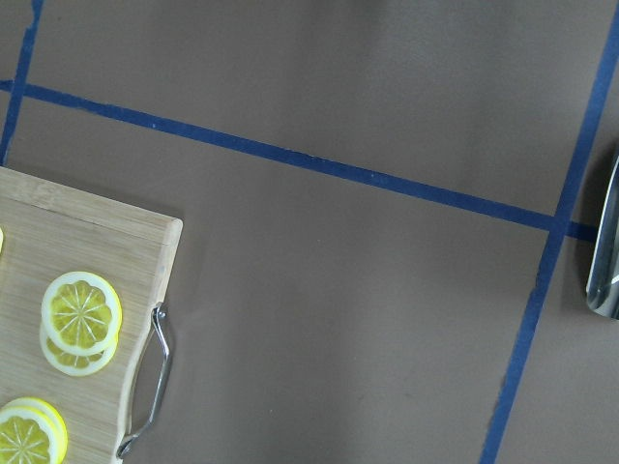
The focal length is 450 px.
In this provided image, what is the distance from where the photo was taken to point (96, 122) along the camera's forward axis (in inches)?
13.05

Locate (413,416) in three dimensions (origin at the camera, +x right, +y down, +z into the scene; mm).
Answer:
(71, 129, 310)

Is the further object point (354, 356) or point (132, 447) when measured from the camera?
point (132, 447)

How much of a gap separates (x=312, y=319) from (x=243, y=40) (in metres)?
0.204

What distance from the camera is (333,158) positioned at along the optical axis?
31.1 cm

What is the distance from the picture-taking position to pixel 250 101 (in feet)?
1.039

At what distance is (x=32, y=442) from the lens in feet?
1.049

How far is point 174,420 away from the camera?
33.2 centimetres

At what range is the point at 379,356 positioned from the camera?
31.2 centimetres

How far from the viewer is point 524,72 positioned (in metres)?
0.293

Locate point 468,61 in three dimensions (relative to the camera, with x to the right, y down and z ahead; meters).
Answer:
(0.105, -0.113, 0.297)

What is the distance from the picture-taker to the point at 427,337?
30.7 cm

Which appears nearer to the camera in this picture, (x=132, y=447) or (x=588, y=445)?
(x=588, y=445)

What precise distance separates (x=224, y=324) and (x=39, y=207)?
0.158 metres

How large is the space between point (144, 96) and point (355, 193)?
16.9 cm

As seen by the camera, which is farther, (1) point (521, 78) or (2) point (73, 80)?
(2) point (73, 80)

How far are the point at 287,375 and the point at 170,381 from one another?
0.289 feet

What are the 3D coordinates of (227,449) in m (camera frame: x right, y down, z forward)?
(-0.061, 0.161, 0.328)

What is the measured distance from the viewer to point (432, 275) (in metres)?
0.305

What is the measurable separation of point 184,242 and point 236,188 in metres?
0.056

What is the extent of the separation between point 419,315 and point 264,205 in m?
0.132
